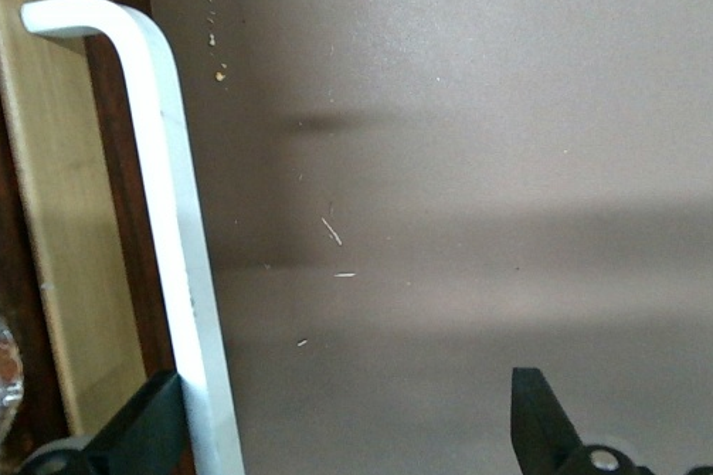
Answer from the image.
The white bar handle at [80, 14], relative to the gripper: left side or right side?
left
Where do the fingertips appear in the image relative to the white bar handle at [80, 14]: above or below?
below
